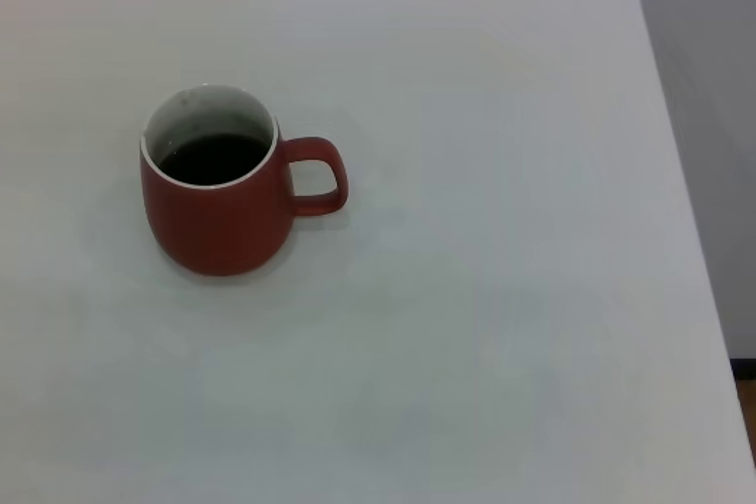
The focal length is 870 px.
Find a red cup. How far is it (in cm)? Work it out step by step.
Location: (210, 218)
Endpoints: (175, 95), (281, 243)
Size in pixels = sqrt((281 - 175)^2 + (243 - 95)^2) = 182 px
Actual size: about 11.0 cm
Distance = focal length * actual size / size in pixels = 870 * 11.0 / 182 = 52.6 cm
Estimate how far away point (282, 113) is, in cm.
63.4
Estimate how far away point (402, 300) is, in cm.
55.4
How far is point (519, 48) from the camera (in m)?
0.66
